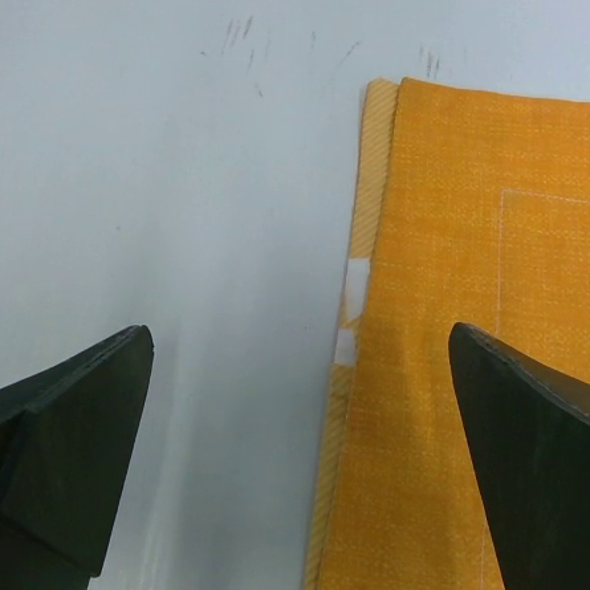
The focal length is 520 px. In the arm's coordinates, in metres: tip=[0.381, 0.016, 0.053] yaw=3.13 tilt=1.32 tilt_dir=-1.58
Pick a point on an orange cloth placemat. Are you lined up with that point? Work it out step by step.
Orange cloth placemat: at (528, 284)
Going straight down, the gripper lands at: (300, 371)
Gap right in the image ≈ 0.084 m
Gap up in the image ≈ 0.031 m
Image right, in the arm's axes = (cos(yaw), sin(yaw)) = (cos(3.13), sin(3.13)) = (-1.000, 0.012)
Image up, in the arm's axes = (-sin(yaw), cos(yaw)) = (-0.012, -1.000)
Move = gap right · image right + gap up · image up = 0.084 · (-1.000, 0.012) + 0.031 · (-0.012, -1.000) = (-0.084, -0.030) m
New position = tip + move = (0.381, 0.016) + (-0.084, -0.030) = (0.297, -0.014) m
Distance to move = √((-0.084)² + (-0.030)²) = 0.089 m
Lined up (within 0.02 m)? 0.089 ≥ 0.02, so no
